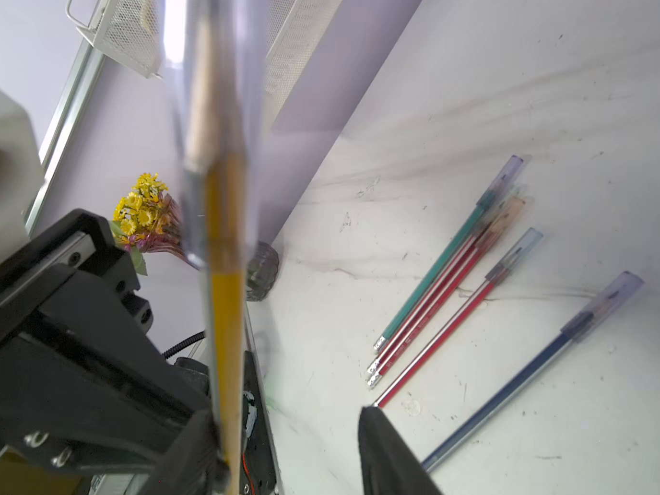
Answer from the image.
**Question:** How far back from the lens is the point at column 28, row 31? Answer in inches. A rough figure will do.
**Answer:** 16 in

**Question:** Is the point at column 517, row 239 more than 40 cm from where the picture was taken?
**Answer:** no

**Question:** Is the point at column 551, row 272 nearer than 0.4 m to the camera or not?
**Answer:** yes

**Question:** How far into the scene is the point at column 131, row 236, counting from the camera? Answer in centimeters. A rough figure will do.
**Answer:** 44 cm

